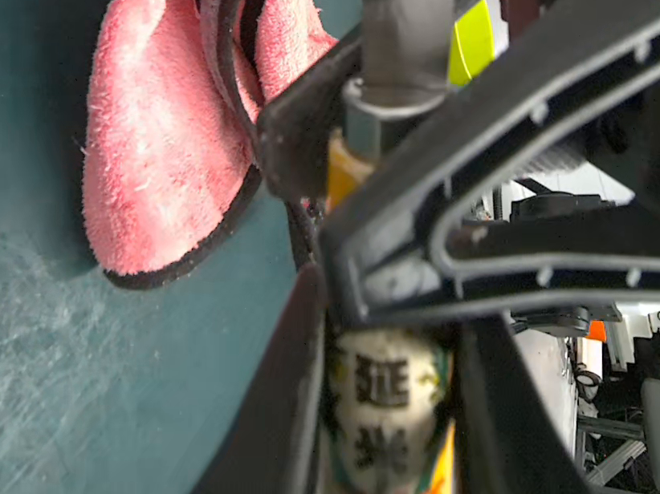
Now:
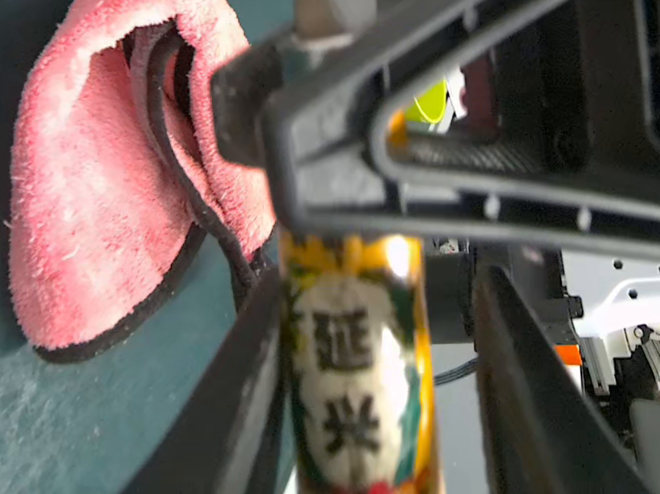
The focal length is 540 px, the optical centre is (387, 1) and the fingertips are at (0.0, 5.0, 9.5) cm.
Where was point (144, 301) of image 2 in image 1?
[206, 237]
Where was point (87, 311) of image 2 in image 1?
[156, 242]
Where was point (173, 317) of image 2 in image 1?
[229, 255]
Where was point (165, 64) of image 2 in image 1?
[236, 7]
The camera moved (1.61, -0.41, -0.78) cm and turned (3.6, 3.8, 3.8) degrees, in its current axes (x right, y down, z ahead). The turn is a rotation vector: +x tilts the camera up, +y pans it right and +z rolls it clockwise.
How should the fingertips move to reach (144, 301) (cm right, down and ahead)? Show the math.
Match in image 1: (206, 237)
Lens distortion: small
With the camera's turn undone = (206, 237) rotated by (-3.6, -3.8, -3.8) degrees = (177, 299)
Parallax in x = 177 - 144 = 33 px
Pixels from centre = 177 - 387 = -210 px
Depth = (focal length · move right - pixels from centre · move ahead) / parallax = (540 · 1.61 - (-210) · (-0.78)) / 33 = (869.4 - 163.8) / 33 = 705.6 / 33 = 21.4 cm
Right of the camera ≈ -9.7 cm
Down from the camera ≈ 11.2 cm
From the fingertips = (right, down, depth) - fingertips = (-9.7, 11.2, 21.4) - (0.0, 5.0, 9.5) = (-9.7, 6.2, 11.9) cm
Between the fingers? no
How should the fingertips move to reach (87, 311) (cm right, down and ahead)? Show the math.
Match in image 1: (156, 242)
Lens distortion: small
With the camera's turn undone = (156, 242) rotated by (-3.6, -3.8, -3.8) degrees = (123, 309)
Parallax in x = 123 - 87 = 36 px
Pixels from centre = 123 - 387 = -264 px
Depth = (focal length · move right - pixels from centre · move ahead) / parallax = (540 · 1.61 - (-264) · (-0.78)) / 36 = (869.4 - 205.92) / 36 = 663.48 / 36 = 18.4 cm
Right of the camera ≈ -10.3 cm
Down from the camera ≈ 9.9 cm
From the fingertips = (right, down, depth) - fingertips = (-10.3, 9.9, 18.4) - (0.0, 5.0, 9.5) = (-10.3, 4.9, 8.9) cm
Between the fingers? no
